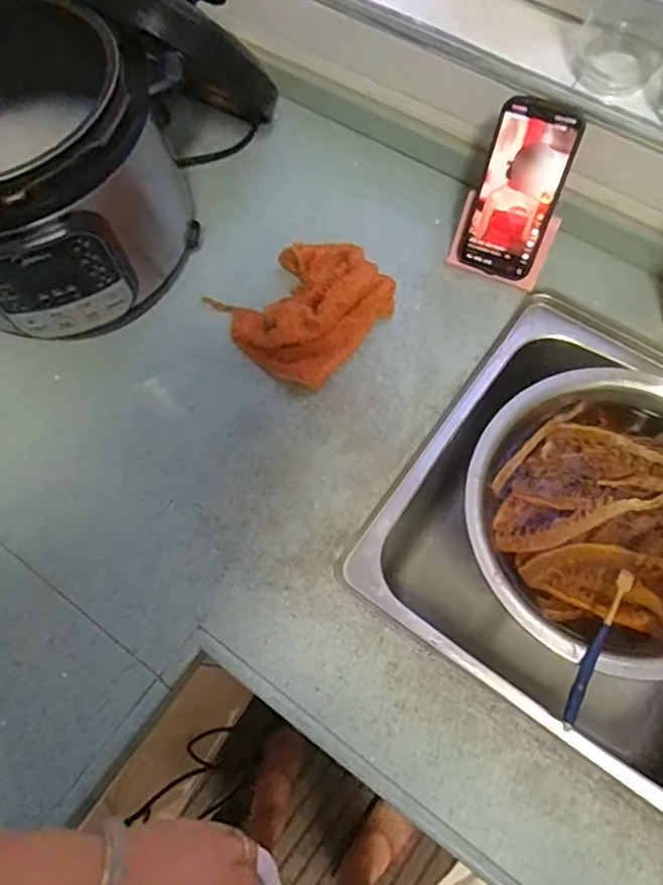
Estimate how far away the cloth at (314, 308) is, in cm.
63.3
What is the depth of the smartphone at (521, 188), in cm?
60.9
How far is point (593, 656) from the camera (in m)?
0.544
